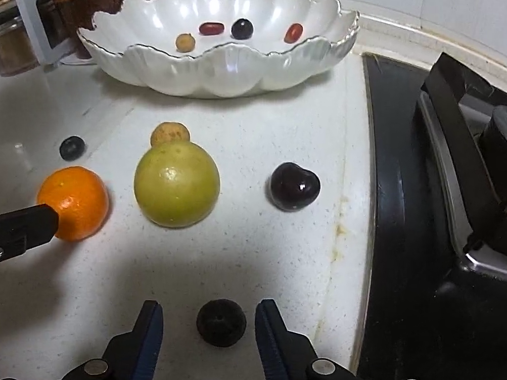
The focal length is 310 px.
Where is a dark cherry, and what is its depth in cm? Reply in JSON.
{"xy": [295, 186], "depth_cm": 16.6}
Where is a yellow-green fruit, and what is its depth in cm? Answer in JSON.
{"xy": [176, 185], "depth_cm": 15.4}
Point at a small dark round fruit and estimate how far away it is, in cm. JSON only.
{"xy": [221, 322], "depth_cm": 13.2}
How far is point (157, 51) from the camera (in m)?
0.184
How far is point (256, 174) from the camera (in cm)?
20.2
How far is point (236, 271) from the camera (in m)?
0.161
